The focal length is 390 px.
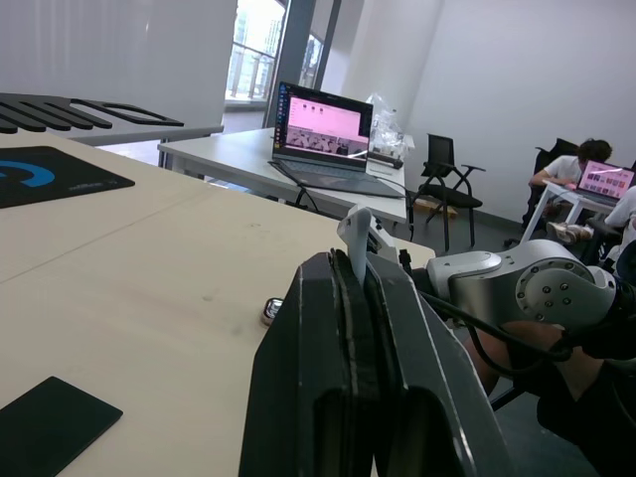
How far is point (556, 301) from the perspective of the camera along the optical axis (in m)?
0.275

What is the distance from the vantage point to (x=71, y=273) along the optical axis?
354 millimetres

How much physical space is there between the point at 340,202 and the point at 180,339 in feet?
2.530

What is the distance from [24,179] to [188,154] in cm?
58.1

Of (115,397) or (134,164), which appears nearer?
(115,397)

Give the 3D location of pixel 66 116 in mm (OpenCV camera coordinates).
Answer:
(-101, -50, 158)

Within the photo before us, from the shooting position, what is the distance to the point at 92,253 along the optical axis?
0.393 m

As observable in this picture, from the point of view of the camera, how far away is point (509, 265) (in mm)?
291

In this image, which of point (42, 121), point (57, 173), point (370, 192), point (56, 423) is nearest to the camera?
point (42, 121)

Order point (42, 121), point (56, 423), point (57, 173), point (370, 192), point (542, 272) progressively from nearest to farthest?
point (42, 121) < point (56, 423) < point (542, 272) < point (57, 173) < point (370, 192)

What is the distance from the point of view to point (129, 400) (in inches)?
9.59

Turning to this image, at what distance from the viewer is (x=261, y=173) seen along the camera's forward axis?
107.7 centimetres

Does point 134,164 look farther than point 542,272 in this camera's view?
Yes

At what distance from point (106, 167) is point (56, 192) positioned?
17.1 cm

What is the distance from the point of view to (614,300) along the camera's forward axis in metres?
0.275

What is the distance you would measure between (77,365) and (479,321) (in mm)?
284

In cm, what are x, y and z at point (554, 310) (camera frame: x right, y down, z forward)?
(17.3, 5.2, 27.7)

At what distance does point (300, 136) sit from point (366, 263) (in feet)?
4.233

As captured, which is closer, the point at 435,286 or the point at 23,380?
the point at 23,380

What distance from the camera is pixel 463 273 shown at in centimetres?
30.0

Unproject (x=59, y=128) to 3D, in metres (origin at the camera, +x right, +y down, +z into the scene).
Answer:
(-0.099, -0.043, 0.150)

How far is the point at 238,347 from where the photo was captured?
0.316m
